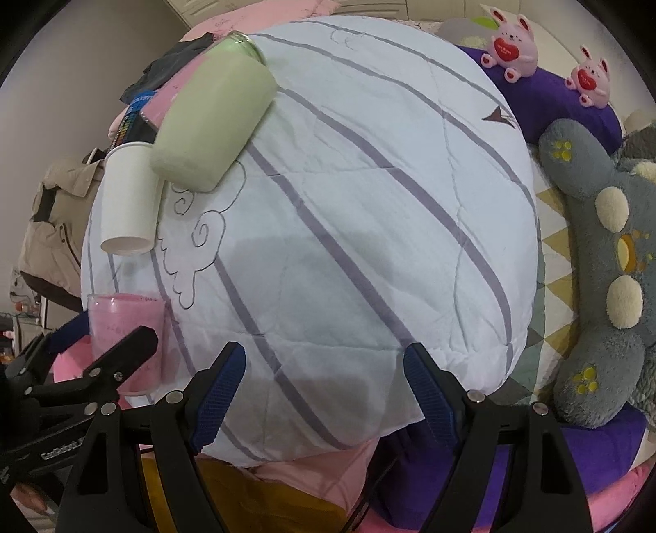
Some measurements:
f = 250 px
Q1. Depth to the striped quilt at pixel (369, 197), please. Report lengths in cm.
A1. Approximately 14.1 cm.

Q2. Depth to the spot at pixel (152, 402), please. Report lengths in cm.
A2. Approximately 15.8 cm.

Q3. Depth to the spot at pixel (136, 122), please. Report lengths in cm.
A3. Approximately 18.1 cm.

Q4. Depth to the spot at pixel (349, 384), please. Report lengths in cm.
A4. Approximately 12.4 cm.

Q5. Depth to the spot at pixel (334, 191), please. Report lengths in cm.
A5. Approximately 14.7 cm.

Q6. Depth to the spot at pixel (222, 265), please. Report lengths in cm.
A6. Approximately 15.9 cm.

